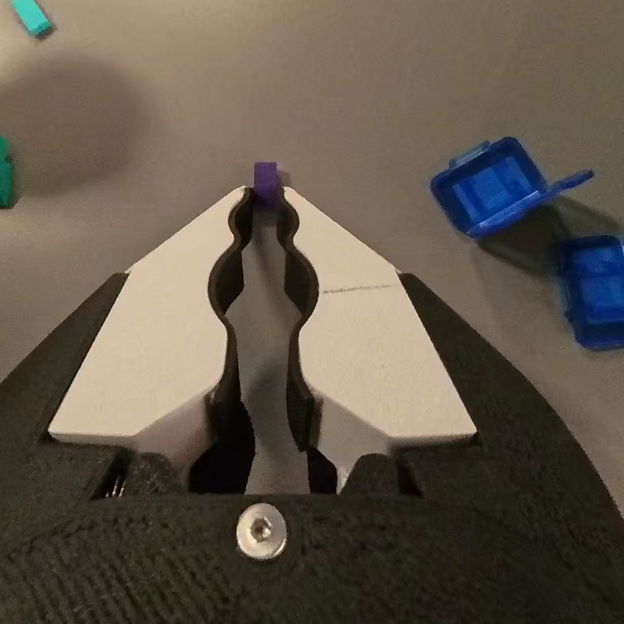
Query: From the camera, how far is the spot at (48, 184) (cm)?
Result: 14.1 cm
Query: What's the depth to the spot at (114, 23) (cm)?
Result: 14.2 cm
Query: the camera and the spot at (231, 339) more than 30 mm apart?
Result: yep
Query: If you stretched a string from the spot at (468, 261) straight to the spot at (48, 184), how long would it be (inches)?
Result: 6.0 in
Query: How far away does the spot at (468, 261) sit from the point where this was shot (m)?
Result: 0.157 m
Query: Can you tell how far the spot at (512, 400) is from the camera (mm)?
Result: 77 mm
